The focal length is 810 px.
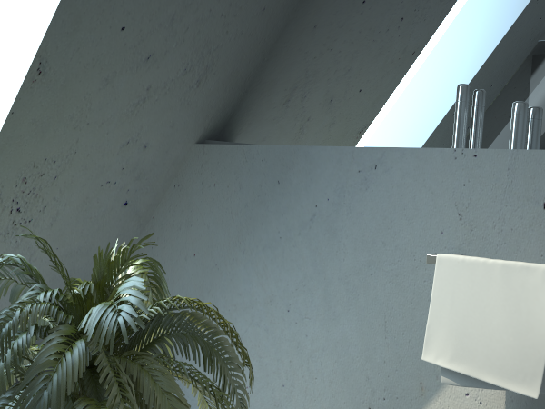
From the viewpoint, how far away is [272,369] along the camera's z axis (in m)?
3.26

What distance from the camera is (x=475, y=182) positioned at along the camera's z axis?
2730 millimetres

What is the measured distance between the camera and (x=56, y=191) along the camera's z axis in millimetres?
3244

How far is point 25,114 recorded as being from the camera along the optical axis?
2892 mm

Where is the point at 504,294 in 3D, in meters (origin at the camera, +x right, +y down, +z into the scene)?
(0.71, 0.28, 2.44)

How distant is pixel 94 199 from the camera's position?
3.42m

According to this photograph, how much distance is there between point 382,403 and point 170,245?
1.26 metres

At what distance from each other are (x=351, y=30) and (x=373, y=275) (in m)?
0.98

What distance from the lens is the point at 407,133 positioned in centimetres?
304

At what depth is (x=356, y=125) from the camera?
125 inches

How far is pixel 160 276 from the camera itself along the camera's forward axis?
2697 mm

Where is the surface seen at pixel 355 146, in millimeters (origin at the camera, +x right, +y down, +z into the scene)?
(312, -216, 3040)

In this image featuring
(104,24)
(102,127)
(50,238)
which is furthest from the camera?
(50,238)

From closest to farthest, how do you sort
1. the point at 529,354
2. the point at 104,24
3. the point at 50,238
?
the point at 529,354 < the point at 104,24 < the point at 50,238

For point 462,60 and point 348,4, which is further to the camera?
point 348,4

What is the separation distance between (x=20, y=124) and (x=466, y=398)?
6.03ft

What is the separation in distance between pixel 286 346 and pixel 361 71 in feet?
3.71

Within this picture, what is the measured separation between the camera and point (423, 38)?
3.01 meters

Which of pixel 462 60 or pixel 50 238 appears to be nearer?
pixel 462 60

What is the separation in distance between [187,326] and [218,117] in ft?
4.31

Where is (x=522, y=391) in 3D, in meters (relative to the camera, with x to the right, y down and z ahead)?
(0.75, 0.56, 2.39)

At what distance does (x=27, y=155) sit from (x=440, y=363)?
1674mm

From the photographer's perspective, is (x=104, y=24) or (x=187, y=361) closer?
(x=104, y=24)
